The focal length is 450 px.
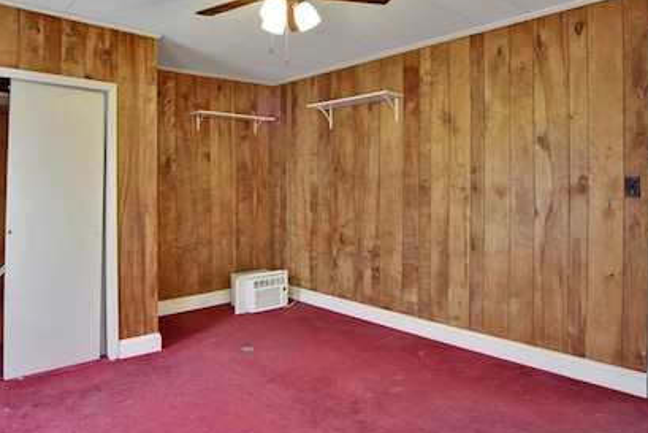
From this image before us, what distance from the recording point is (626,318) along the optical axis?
3055 mm

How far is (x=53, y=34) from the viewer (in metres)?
2.73

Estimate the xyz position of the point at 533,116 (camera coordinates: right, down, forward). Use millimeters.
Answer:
(1407, -698, 3347)

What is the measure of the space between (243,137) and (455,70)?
225 cm

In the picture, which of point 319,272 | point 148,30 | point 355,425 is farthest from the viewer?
point 319,272

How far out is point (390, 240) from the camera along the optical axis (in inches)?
164

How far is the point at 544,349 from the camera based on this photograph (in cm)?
337

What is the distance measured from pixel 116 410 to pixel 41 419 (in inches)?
15.1

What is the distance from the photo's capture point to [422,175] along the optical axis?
393 centimetres

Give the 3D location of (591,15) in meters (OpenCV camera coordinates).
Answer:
(1.64, -1.27, 3.06)

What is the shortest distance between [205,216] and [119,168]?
5.15ft

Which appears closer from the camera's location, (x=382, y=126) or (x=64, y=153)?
(x=64, y=153)

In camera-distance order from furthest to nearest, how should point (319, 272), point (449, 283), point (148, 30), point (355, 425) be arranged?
1. point (319, 272)
2. point (449, 283)
3. point (148, 30)
4. point (355, 425)

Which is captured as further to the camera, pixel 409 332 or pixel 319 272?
pixel 319 272

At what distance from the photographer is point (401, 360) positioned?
3413mm

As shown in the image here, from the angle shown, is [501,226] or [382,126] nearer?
[501,226]

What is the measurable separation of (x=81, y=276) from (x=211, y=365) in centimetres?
111

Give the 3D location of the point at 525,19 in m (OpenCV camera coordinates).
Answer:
(1.35, -1.36, 3.30)

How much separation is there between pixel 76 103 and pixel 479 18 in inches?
113

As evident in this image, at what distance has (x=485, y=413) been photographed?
8.94 ft

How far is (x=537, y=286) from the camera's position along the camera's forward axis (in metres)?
3.39

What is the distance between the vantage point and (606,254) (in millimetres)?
3116

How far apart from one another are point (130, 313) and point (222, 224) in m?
1.71
